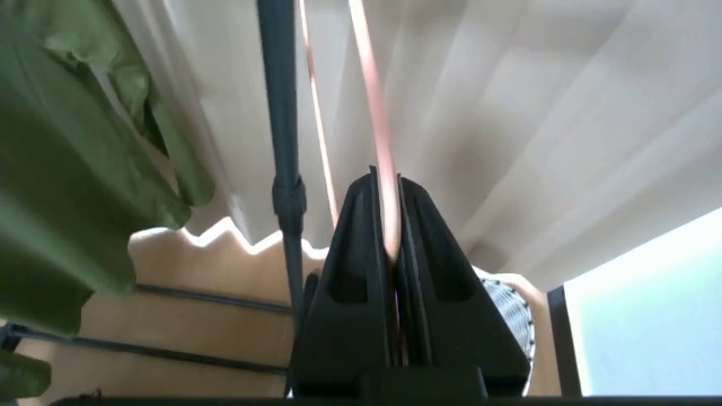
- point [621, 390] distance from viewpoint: 883 mm.
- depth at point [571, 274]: 1070 mm.
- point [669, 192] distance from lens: 727 mm.
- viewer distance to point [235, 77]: 615 mm.
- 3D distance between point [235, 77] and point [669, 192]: 857 mm.
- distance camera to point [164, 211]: 624 mm.
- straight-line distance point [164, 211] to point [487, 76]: 595 mm.
